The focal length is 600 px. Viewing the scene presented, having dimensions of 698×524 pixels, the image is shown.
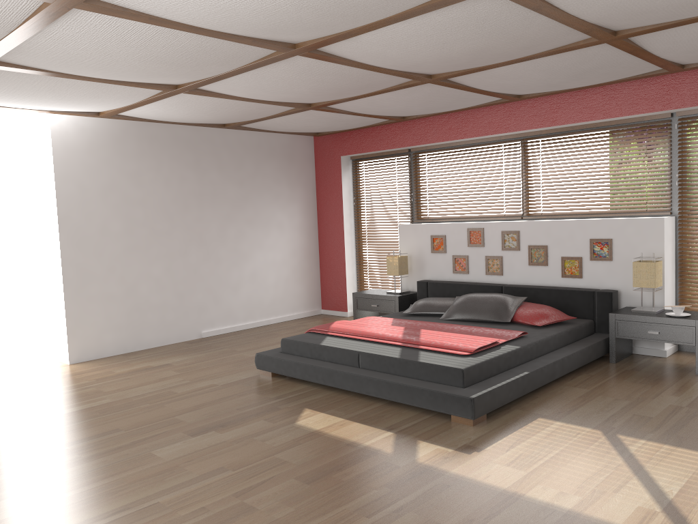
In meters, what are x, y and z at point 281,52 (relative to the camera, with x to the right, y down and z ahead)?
(-0.43, -1.32, 3.81)

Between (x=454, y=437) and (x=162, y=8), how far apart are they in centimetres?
280

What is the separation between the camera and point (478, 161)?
21.8ft

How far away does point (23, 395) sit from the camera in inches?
192

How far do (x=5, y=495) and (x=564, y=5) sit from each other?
12.4ft

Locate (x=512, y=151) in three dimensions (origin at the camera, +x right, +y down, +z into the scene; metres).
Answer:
(1.71, -1.15, 6.34)

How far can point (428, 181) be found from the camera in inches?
281

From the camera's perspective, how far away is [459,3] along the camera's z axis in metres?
3.06

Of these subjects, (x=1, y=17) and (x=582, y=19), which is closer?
(x=1, y=17)

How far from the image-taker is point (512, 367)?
4.36 meters

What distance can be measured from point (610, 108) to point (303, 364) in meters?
3.55

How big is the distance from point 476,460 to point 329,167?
5375mm

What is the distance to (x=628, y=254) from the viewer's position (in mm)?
5344

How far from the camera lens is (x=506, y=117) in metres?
6.16

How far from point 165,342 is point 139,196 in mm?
1600

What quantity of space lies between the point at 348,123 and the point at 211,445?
4105 mm

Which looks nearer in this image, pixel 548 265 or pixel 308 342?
pixel 308 342

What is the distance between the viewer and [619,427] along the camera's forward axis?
3.61 metres

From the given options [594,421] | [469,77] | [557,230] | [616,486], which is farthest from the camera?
[557,230]

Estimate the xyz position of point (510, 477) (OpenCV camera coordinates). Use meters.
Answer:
(0.80, 1.07, 3.00)

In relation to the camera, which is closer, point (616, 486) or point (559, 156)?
point (616, 486)

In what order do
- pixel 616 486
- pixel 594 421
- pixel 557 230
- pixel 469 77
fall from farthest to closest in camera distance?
pixel 557 230
pixel 469 77
pixel 594 421
pixel 616 486

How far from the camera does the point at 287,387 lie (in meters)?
4.76
